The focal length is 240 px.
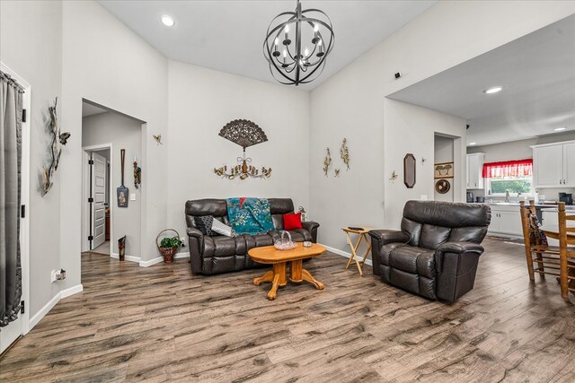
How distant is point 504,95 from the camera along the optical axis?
3.84 metres

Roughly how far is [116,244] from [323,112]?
465cm

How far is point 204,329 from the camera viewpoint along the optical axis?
82.6 inches

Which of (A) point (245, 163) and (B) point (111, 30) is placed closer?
(B) point (111, 30)

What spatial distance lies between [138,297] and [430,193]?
4624mm

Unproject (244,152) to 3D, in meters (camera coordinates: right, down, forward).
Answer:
(-0.84, -0.76, 4.82)

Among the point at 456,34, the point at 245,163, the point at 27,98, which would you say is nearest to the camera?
the point at 27,98

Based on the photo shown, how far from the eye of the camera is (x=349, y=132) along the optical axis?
4.39 meters

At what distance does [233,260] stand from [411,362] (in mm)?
2435

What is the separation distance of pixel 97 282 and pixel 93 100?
2.31 meters

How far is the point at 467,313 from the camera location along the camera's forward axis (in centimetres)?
237

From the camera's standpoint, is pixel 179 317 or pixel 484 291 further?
pixel 484 291

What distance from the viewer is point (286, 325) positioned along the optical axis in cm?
216

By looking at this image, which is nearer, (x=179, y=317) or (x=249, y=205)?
(x=179, y=317)

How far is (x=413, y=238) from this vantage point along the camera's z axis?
3.32 meters

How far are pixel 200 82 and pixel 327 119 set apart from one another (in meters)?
2.51

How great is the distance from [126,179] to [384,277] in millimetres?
4342

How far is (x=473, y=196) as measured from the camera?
778 centimetres

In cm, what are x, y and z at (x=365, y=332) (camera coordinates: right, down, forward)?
(65, 119, 205)

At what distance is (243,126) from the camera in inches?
188

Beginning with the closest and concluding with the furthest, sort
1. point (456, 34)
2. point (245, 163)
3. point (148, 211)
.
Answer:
point (456, 34)
point (148, 211)
point (245, 163)

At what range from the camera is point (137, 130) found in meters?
4.07

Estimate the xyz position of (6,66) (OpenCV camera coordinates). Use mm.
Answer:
(-2044, -909, 1776)
